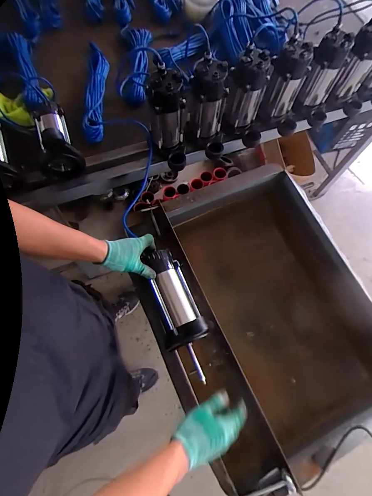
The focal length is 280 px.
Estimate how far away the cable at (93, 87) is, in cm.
91.0
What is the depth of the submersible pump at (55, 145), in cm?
79.7
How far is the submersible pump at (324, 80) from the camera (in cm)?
90.4
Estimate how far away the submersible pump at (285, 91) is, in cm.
88.6
